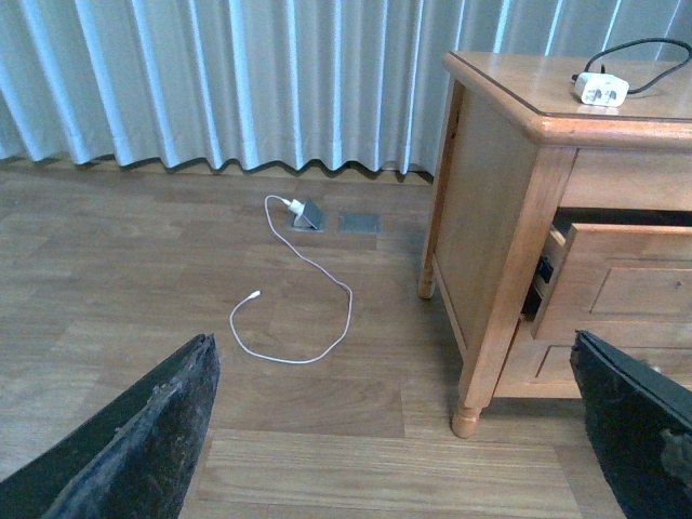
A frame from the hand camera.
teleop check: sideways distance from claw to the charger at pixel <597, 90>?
right by 23.5cm
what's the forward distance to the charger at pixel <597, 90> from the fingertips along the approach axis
36.4cm
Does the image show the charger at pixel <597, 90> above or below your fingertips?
above
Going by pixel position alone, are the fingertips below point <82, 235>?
yes
